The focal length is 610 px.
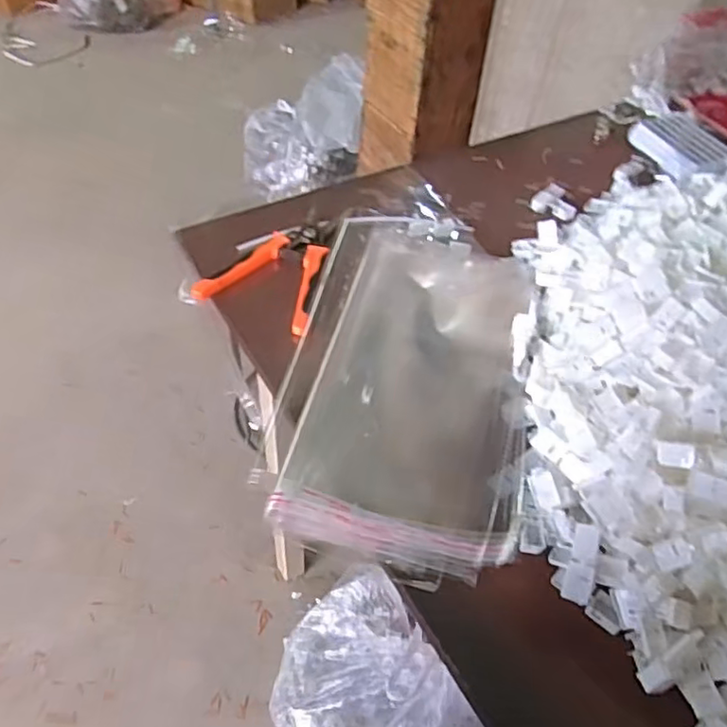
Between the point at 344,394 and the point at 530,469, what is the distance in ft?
0.593

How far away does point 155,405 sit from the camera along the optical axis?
1481 mm

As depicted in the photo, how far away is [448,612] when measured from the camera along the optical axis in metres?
0.442

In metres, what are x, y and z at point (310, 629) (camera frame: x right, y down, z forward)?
(-0.087, 0.442, 1.021)

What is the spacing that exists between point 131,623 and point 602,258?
0.982 meters

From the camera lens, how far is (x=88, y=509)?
125.8cm

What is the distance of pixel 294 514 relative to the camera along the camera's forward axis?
18.78 inches

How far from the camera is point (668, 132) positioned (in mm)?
902

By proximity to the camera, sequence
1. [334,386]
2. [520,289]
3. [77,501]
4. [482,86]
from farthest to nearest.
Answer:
[482,86] > [77,501] > [520,289] > [334,386]

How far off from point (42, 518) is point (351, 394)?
96.4cm

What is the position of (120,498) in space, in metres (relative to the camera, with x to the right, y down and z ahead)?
(-0.508, 0.282, 1.284)

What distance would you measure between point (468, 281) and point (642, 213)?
0.193 metres

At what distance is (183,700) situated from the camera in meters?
1.026

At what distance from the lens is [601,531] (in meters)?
0.455

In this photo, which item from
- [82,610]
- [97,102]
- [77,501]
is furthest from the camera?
[97,102]

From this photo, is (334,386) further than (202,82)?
No

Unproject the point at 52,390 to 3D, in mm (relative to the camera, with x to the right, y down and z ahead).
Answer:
(-769, 67, 1518)

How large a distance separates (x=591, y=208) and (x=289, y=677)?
2.790 feet

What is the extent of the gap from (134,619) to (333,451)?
76.0 centimetres

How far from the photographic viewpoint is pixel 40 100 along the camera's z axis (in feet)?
7.607

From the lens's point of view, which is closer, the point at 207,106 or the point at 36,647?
the point at 36,647

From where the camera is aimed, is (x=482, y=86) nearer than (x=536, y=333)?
No

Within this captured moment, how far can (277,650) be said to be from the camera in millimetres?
1095
